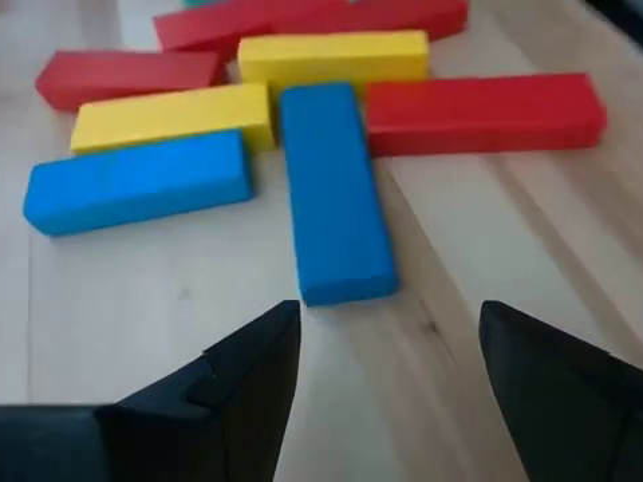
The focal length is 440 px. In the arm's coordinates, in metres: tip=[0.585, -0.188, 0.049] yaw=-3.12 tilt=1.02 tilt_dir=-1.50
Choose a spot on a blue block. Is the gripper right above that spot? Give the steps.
Blue block: pixel (344, 259)
Going straight down, the gripper lands at: (393, 356)
Offset right in the image: about -0.013 m
Offset up in the image: about 0.024 m
Image right, in the arm's axes = (cos(yaw), sin(yaw)) = (cos(-3.12), sin(-3.12)) = (-1.000, -0.022)
Image up, in the arm's axes = (-sin(yaw), cos(yaw)) = (0.022, -1.000)
Move = offset right * image right + offset up * image up = -0.013 * (-1.000, -0.022) + 0.024 * (0.022, -1.000) = (0.014, -0.024) m
New position = tip + move = (0.585, -0.188) + (0.014, -0.024) = (0.599, -0.212) m
Length of the move = sqrt(0.014^2 + (-0.024)^2) = 0.028 m
Lined up (within 0.02 m)? 0.028 >= 0.02, so no
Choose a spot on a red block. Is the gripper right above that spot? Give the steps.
Red block: pixel (532, 113)
Going straight down, the gripper lands at: (393, 356)
Offset right in the image: about 0.056 m
Offset up in the image: about 0.086 m
Image right, in the arm's axes = (cos(yaw), sin(yaw)) = (cos(-3.12), sin(-3.12)) = (-1.000, -0.022)
Image up, in the arm's axes = (-sin(yaw), cos(yaw)) = (0.022, -1.000)
Move = offset right * image right + offset up * image up = 0.056 * (-1.000, -0.022) + 0.086 * (0.022, -1.000) = (-0.054, -0.087) m
New position = tip + move = (0.585, -0.188) + (-0.054, -0.087) = (0.531, -0.275) m
Length of the move = sqrt((-0.054)^2 + (-0.087)^2) = 0.102 m
Lined up (within 0.02 m)? 0.102 >= 0.02, so no
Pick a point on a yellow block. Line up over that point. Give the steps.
Yellow block: pixel (118, 122)
Going straight down, the gripper lands at: (393, 356)
Offset right in the image: about -0.097 m
Offset up in the image: about 0.081 m
Image right, in the arm's axes = (cos(yaw), sin(yaw)) = (cos(-3.12), sin(-3.12)) = (-1.000, -0.022)
Image up, in the arm's axes = (-sin(yaw), cos(yaw)) = (0.022, -1.000)
Move = offset right * image right + offset up * image up = -0.097 * (-1.000, -0.022) + 0.081 * (0.022, -1.000) = (0.099, -0.079) m
New position = tip + move = (0.585, -0.188) + (0.099, -0.079) = (0.684, -0.267) m
Length of the move = sqrt(0.099^2 + (-0.079)^2) = 0.127 m
Already lined up (within 0.02 m)? 0.127 >= 0.02, so no
